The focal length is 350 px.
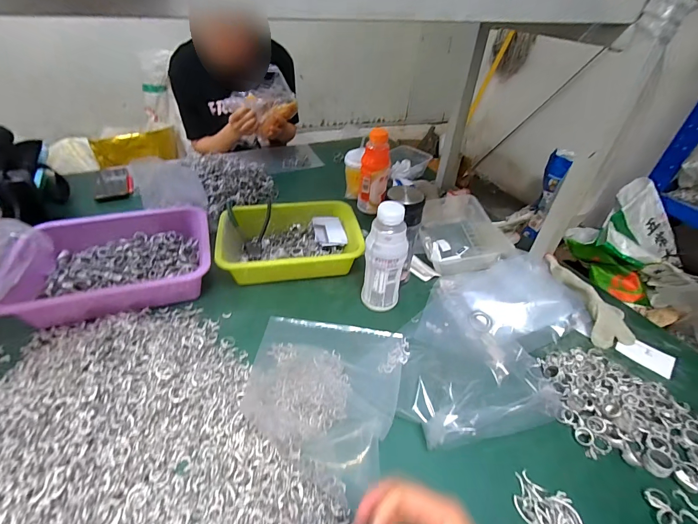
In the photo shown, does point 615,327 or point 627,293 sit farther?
point 627,293

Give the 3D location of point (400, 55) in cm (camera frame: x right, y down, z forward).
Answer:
(30.3, -120.8, 203.1)

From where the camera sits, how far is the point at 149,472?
393 mm

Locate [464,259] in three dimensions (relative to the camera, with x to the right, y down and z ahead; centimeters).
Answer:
(23.4, -0.4, 69.9)

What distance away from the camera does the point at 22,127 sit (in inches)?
57.04

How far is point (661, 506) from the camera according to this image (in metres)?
0.389

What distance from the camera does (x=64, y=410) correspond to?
0.424 m

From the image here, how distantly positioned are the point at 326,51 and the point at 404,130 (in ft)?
2.376

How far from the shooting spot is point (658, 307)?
136.9 centimetres

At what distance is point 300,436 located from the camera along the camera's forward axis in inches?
16.93

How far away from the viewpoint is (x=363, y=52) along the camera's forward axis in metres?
1.896

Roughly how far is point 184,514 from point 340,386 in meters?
0.222

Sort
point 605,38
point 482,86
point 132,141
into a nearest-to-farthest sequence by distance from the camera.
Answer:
1. point 605,38
2. point 132,141
3. point 482,86

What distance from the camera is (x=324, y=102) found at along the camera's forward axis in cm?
199.2

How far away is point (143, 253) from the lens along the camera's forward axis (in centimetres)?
63.3

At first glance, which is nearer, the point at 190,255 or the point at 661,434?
the point at 661,434

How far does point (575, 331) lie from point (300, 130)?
182.2cm

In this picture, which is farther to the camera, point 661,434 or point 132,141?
point 132,141

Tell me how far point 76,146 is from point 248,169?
1.022m

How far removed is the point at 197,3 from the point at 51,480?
0.869 metres

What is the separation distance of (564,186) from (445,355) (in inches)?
14.41

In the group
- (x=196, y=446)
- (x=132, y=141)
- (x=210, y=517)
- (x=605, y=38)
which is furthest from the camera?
(x=132, y=141)

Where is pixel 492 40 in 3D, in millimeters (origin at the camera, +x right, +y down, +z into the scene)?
(898, -1378, 2165)
